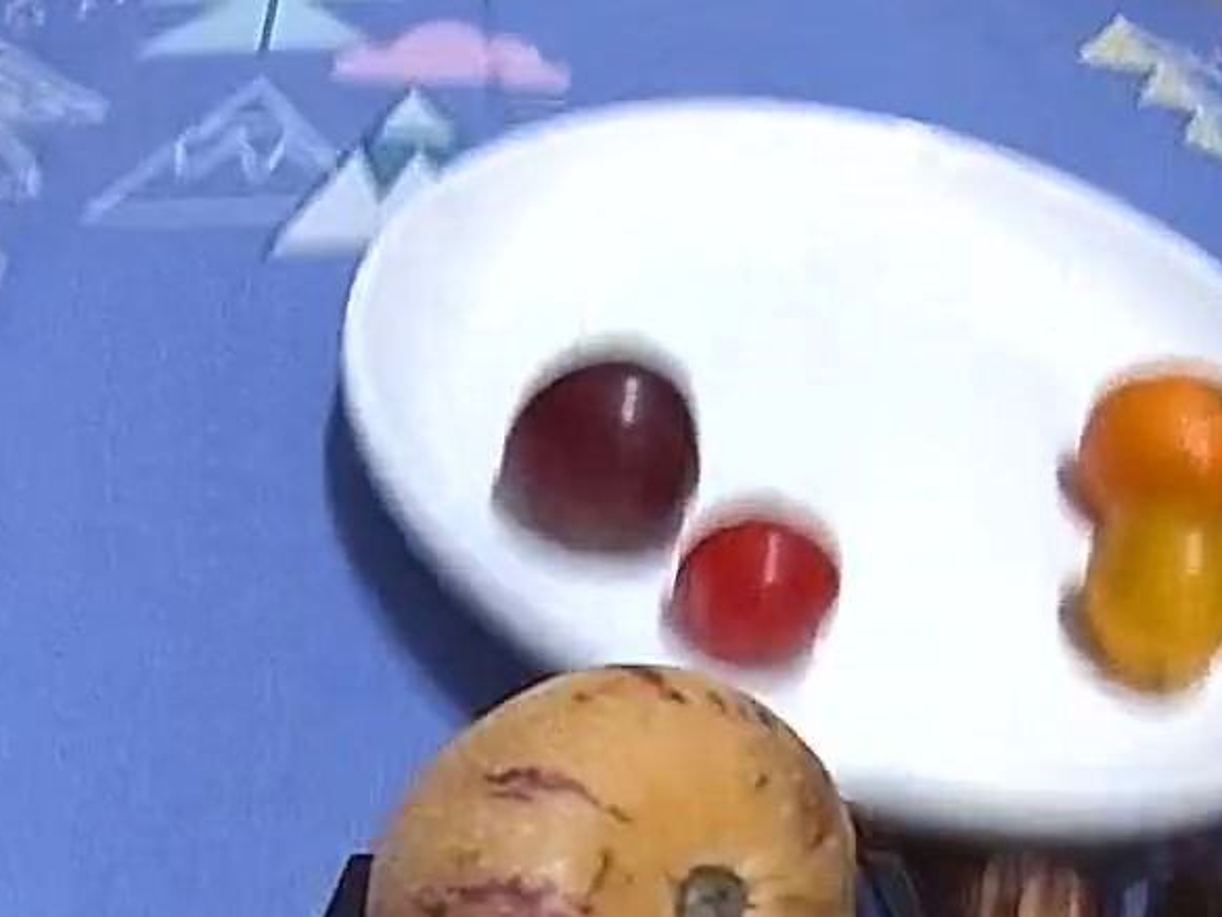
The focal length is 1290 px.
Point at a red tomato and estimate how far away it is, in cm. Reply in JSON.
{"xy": [760, 580], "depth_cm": 23.4}
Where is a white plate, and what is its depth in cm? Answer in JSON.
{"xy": [900, 315], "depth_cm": 35.4}
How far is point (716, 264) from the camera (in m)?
0.355
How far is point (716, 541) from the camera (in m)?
0.237
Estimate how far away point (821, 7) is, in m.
0.535
